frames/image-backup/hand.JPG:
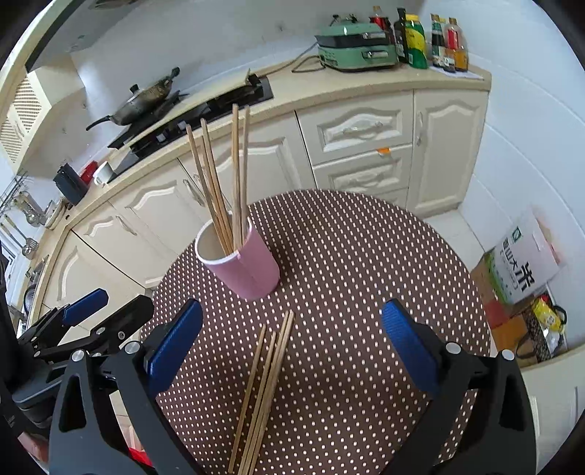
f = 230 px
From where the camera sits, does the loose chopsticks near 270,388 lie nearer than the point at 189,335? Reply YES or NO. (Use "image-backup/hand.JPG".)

NO

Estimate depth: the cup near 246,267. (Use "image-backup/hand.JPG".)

The distance from the camera to the cup near 246,267 comes out to 261 mm.

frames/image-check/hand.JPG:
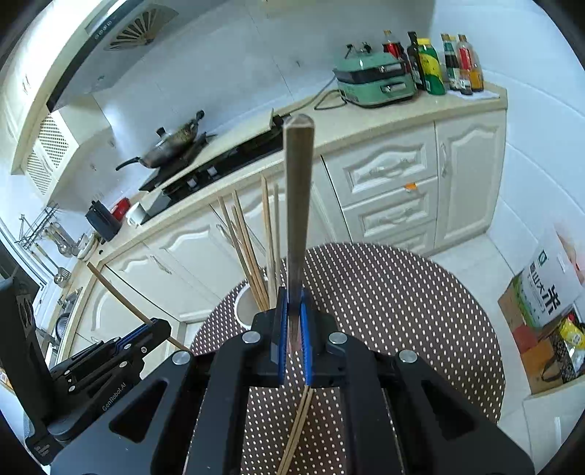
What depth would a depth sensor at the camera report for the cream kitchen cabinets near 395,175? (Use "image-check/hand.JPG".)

The cream kitchen cabinets near 395,175 have a depth from the camera of 681 mm.

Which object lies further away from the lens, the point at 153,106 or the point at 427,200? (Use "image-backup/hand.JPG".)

Between the point at 153,106 and the point at 427,200, the one lying at greater depth is the point at 427,200.

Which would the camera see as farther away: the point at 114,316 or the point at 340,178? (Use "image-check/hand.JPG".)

As for the point at 114,316 and the point at 340,178, the farther away is the point at 114,316.

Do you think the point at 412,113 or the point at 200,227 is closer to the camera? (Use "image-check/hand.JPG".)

Of the point at 412,113 and the point at 200,227, the shallower in depth is the point at 412,113.

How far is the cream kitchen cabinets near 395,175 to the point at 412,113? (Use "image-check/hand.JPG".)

Going straight from the cream kitchen cabinets near 395,175 to the point at 412,113 covers 222 mm.

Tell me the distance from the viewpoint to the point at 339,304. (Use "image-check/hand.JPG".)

The estimated depth of the point at 339,304 from the camera is 355 mm.

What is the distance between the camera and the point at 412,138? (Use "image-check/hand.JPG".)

The camera sees the point at 412,138 at a depth of 585 mm.

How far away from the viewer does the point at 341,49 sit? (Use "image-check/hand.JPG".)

The distance between the lens and the point at 341,49 is 784 mm.

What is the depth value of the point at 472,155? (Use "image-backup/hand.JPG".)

Looking through the camera, the point at 472,155 is about 744 mm away.

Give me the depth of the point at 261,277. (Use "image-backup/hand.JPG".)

From where the picture was taken, the point at 261,277 is about 293 mm away.

